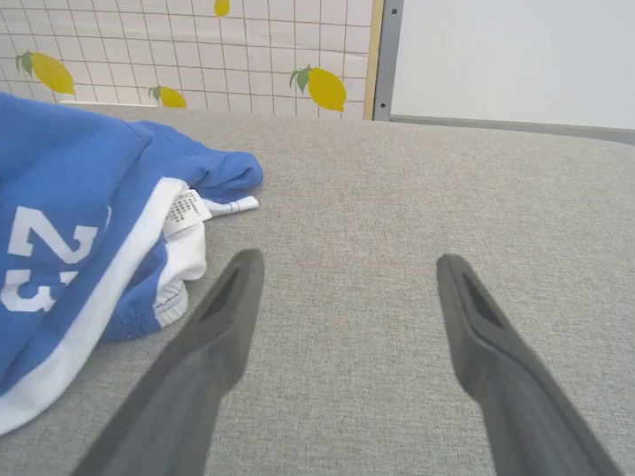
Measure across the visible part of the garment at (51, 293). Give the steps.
Actual span ≈ 13.5 cm
Opposite edges: (25, 421), (89, 112)
Span in the image = sqrt((89 - 25)^2 + (421 - 112)^2) = 316 px
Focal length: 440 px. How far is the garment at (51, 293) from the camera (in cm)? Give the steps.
Distance from the camera = focal length * actual span / span in the image = 440 * 13.5 / 316 = 18.8 cm
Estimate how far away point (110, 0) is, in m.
0.83
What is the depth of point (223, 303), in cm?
9.1
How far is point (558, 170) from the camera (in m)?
0.38
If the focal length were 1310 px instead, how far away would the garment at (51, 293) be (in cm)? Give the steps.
Distance from the camera = focal length * actual span / span in the image = 1310 * 13.5 / 316 = 56.0 cm
